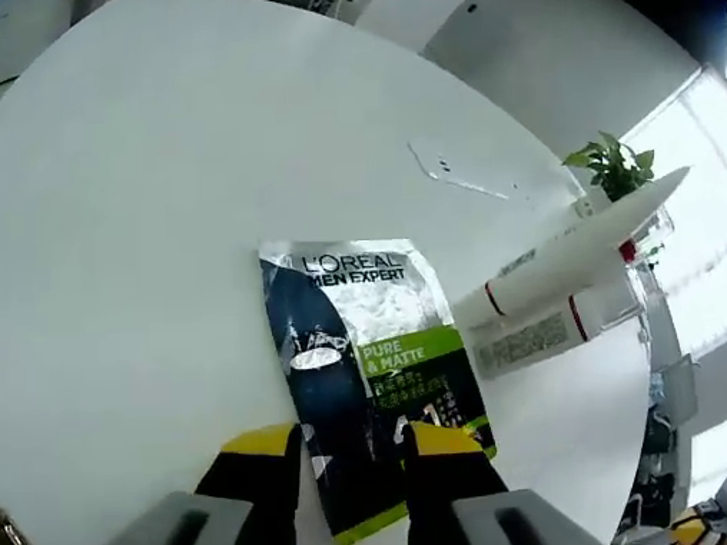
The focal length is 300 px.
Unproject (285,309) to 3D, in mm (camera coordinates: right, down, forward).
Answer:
(-38, 18, 142)

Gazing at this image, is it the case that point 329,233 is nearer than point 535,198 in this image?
Yes

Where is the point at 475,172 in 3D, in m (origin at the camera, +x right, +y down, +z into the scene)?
(0.153, -0.137, 0.377)

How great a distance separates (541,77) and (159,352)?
9.640 ft

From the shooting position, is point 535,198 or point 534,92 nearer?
point 535,198

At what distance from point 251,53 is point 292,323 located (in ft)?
1.055

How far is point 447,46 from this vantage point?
2439 millimetres

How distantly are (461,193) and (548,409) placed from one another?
0.787 ft

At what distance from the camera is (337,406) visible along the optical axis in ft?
0.424

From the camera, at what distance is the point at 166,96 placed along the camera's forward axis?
17.4cm

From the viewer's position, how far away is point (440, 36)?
96.48 inches

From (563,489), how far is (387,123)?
1.403 ft

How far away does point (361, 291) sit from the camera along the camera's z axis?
6.71 inches

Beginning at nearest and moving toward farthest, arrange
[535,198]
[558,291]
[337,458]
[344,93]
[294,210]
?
1. [337,458]
2. [558,291]
3. [294,210]
4. [344,93]
5. [535,198]

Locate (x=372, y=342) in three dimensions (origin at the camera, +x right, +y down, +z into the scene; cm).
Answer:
(0.5, 3.7, 15.7)

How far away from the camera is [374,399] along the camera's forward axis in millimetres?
140

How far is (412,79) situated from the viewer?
49.7 centimetres

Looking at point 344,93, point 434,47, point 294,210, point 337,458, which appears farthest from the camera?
point 434,47

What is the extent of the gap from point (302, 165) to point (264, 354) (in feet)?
0.452

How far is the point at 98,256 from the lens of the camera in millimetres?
104

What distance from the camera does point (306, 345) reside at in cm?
13.8

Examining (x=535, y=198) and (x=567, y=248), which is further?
(x=535, y=198)

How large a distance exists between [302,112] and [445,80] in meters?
0.631
